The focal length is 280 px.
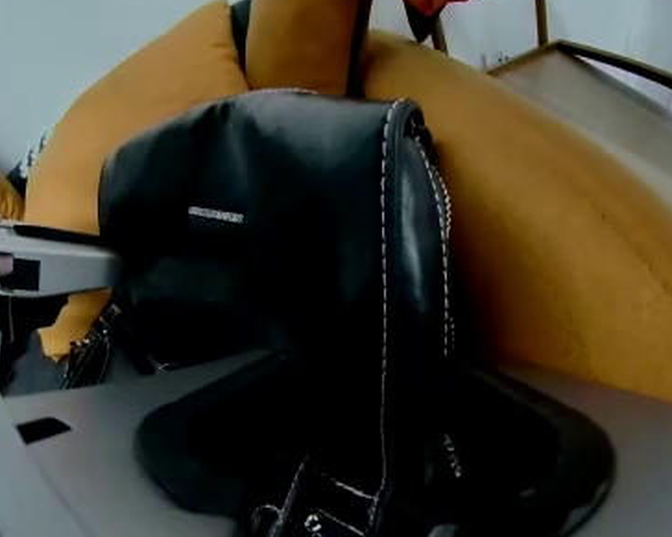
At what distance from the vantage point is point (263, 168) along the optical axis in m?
0.12

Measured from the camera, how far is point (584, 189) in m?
0.07

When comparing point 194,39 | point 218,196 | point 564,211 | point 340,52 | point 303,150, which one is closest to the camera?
point 564,211

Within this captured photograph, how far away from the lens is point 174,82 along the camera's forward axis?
259mm

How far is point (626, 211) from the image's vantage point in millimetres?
63

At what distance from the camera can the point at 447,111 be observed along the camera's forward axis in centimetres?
12.8

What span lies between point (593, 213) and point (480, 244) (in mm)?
41

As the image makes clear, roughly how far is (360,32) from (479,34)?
0.38 m

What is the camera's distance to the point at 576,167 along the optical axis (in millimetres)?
79

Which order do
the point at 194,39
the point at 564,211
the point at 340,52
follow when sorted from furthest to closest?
the point at 194,39 → the point at 340,52 → the point at 564,211

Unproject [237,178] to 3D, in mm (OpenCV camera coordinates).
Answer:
(-48, -42, 127)

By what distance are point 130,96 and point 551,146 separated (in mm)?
434

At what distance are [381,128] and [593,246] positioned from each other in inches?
3.15

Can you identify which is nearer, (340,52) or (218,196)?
(218,196)

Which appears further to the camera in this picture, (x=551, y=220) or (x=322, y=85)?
(x=322, y=85)

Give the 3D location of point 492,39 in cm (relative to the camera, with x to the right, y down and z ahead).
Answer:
(30.7, -44.8, 38.4)

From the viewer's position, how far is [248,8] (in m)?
0.28

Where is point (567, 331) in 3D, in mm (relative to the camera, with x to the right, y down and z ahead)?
(64, 20, 64)

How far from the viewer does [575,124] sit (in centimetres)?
23.1

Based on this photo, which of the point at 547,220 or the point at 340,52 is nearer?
the point at 547,220

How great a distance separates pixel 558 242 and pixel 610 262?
1.7 centimetres

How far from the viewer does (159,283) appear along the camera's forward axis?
0.504 feet

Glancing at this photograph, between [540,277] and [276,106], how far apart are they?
4.85 inches
